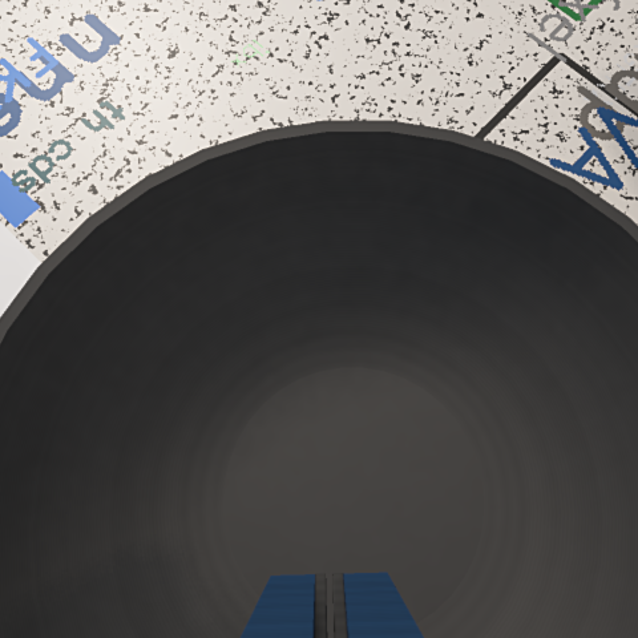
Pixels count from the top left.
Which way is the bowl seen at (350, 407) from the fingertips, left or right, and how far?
right 0.7 centimeters
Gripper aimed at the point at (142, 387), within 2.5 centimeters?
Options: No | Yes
No
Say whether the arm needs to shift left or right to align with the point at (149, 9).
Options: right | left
left
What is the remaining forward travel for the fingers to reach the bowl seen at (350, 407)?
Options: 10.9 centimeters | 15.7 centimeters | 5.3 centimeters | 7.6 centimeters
7.6 centimeters
